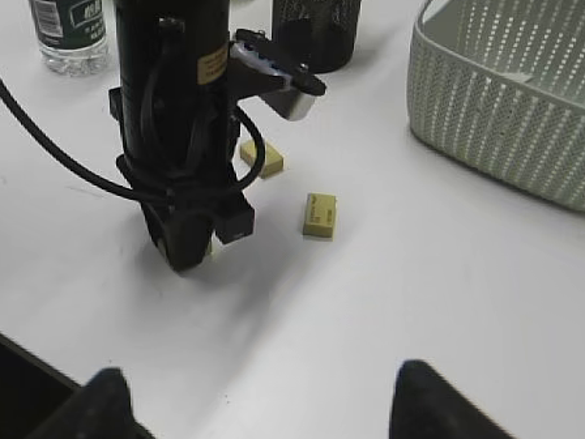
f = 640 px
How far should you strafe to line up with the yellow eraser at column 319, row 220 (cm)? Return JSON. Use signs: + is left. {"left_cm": -4.3}
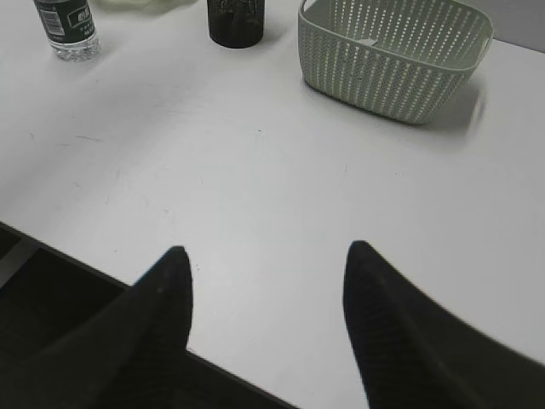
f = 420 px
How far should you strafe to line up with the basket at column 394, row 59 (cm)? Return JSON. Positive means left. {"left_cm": -13.3}
